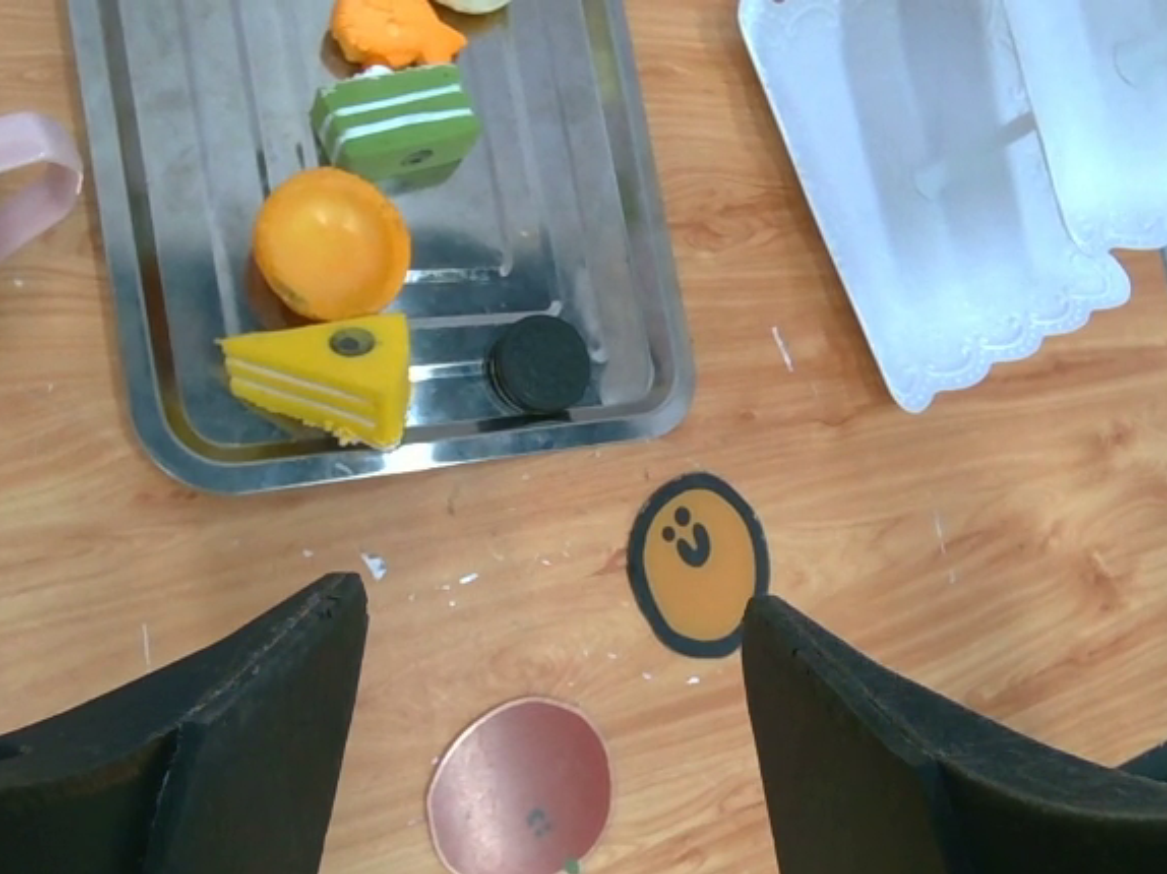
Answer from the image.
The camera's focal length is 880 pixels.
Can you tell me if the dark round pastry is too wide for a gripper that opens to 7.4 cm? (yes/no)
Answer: no
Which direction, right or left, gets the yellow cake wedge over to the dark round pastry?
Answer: right
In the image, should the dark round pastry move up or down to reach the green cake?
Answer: up
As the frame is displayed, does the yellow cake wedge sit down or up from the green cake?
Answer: down
